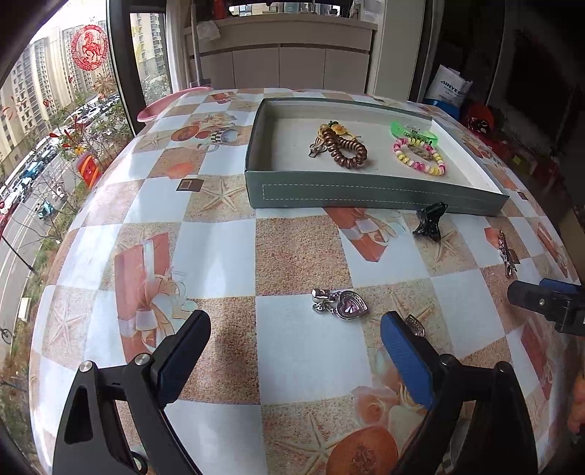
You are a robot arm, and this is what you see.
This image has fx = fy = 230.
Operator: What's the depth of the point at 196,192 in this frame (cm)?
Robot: 19.2
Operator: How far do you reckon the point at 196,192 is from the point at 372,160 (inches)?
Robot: 7.5
